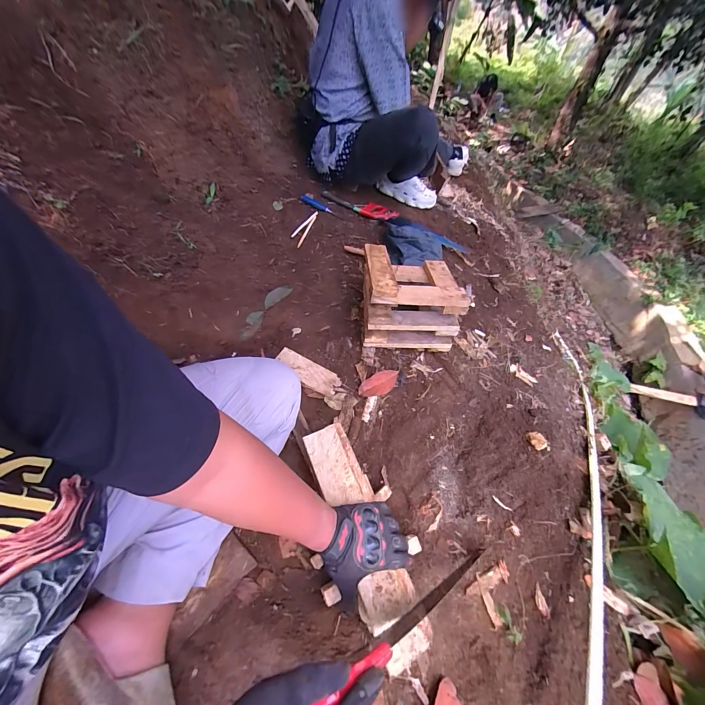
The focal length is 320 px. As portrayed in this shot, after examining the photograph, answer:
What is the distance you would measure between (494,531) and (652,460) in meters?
0.77

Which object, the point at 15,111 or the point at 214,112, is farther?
the point at 214,112

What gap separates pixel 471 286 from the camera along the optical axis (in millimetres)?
1124

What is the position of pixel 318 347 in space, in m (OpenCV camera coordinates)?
(-0.090, -0.013, 0.846)

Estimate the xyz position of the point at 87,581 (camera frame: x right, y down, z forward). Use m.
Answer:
(-0.256, 0.222, 0.305)

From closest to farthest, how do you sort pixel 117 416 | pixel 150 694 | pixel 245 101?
pixel 117 416 < pixel 150 694 < pixel 245 101

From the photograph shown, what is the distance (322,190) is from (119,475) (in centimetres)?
126.8

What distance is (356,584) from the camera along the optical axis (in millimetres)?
482

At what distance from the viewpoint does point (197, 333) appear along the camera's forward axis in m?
0.78

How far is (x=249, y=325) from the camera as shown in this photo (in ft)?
2.77

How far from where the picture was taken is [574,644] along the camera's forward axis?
59.4 cm

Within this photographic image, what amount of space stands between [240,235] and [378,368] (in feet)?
2.05

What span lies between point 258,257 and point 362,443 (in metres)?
0.65

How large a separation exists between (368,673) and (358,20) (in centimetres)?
144.1

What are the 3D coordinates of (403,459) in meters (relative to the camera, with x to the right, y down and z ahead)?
(0.114, 0.238, 0.702)

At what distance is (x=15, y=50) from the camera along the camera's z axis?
0.63 metres

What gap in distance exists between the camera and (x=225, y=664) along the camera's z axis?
489mm

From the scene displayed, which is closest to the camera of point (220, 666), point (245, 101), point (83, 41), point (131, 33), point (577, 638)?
point (220, 666)

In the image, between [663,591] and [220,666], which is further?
[663,591]

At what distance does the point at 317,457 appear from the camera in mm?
563

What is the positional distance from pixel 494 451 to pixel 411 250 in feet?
2.25

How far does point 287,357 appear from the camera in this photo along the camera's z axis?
80.1 centimetres
